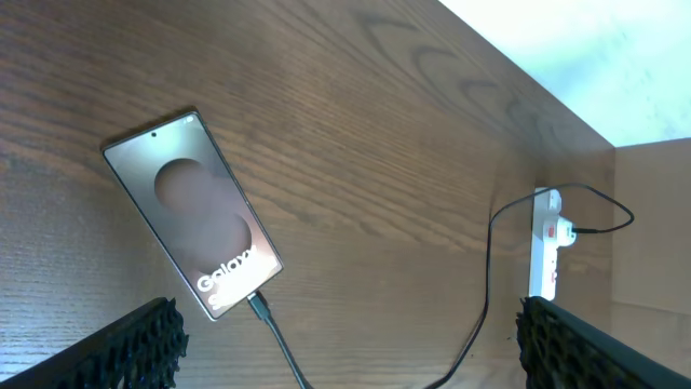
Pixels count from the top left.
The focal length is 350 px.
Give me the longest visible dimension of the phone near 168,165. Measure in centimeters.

about 16.0 cm

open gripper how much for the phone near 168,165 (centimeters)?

about 7.7 cm

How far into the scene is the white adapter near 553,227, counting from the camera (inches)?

about 23.9 in

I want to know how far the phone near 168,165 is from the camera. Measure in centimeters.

about 27.8 cm

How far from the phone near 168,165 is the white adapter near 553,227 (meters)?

about 0.602 m

